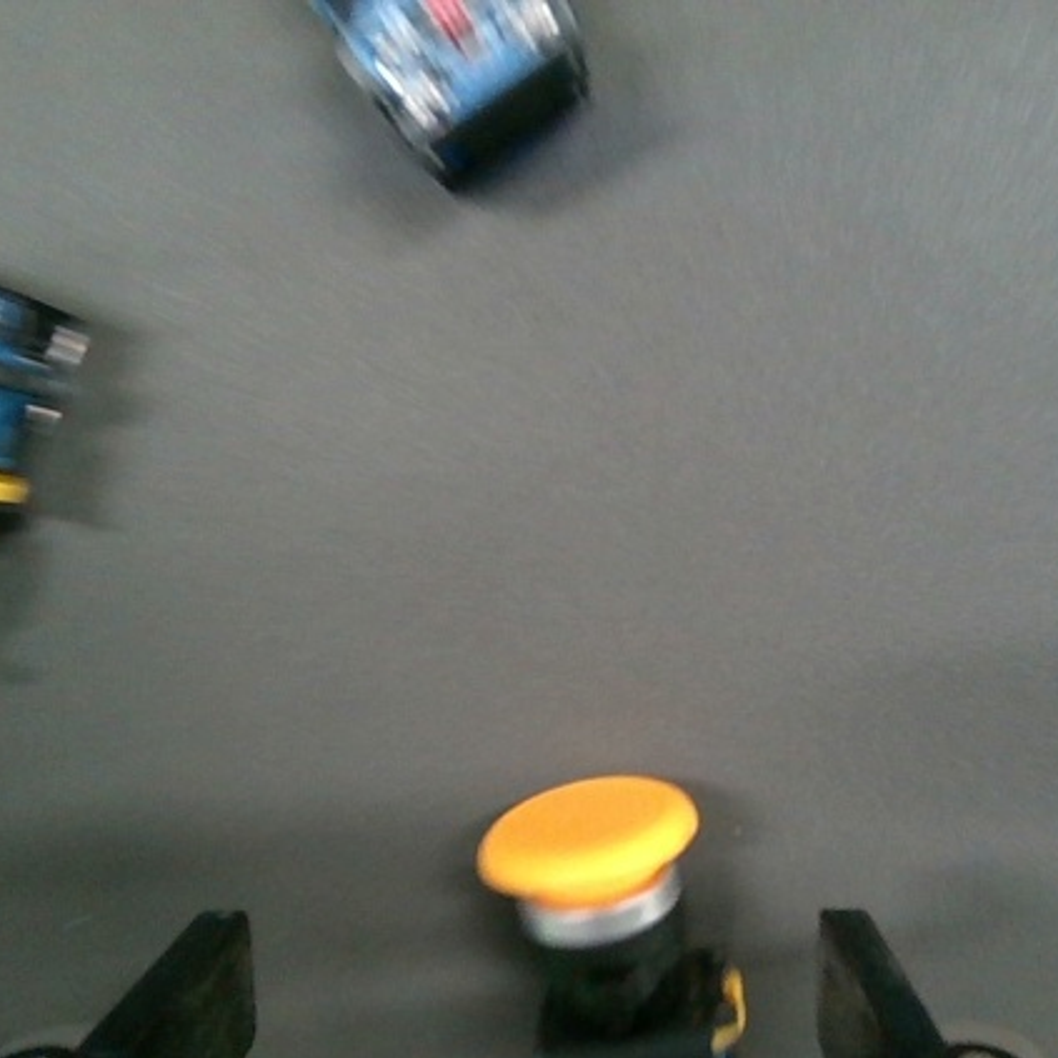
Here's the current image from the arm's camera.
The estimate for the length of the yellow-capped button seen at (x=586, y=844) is 4 cm.
